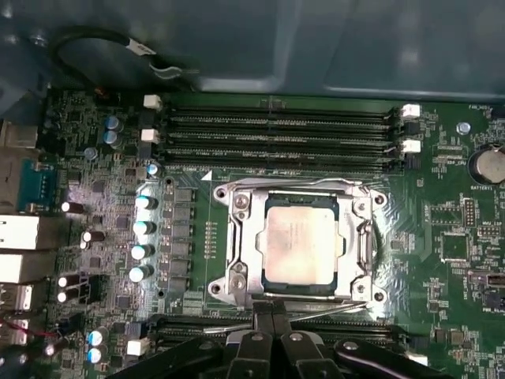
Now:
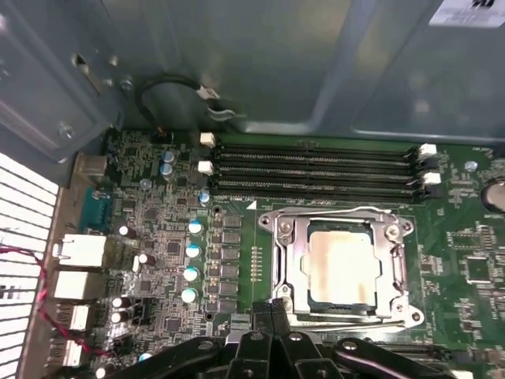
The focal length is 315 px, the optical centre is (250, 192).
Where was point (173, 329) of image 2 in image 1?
[124, 306]
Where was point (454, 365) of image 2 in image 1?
[412, 349]
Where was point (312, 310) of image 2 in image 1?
[265, 290]
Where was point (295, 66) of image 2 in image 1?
[236, 13]
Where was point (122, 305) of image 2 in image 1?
[69, 284]
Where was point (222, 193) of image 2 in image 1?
[174, 162]
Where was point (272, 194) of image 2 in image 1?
[230, 163]
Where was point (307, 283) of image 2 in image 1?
[262, 261]
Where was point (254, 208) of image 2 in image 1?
[209, 179]
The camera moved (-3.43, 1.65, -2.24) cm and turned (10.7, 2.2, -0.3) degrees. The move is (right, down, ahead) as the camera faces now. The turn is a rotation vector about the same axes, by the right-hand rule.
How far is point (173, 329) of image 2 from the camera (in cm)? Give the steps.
Match in image 1: (124, 306)
Lens distortion: small
With the camera's turn undone = (124, 306) rotated by (-10.7, -2.2, 0.3) degrees = (96, 380)
Disparity in x = 96 - 173 = -77 px
Pixels from centre = 96 - 250 = -154 px
Depth = (focal length * move right - pixels from centre * move ahead) / disparity = (315 * (-3.43) - (-154) * (-2.24)) / (-77) = (-1080.45 - 344.96) / (-77) = -1425.41 / (-77) = 18.5 cm
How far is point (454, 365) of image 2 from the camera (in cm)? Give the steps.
Match in image 1: (412, 349)
Lens distortion: small
With the camera's turn undone = (412, 349) rotated by (-10.7, -2.2, 0.3) degrees = (414, 428)
Disparity in y = 428 - 365 = 63 px
Pixels from centre = 428 - 192 = 236 px
Depth = (focal length * move down - pixels from centre * move ahead) / disparity = (315 * 1.65 - 236 * (-2.24)) / 63 = (519.75 - (-528.64)) / 63 = 1048.39 / 63 = 16.6 cm
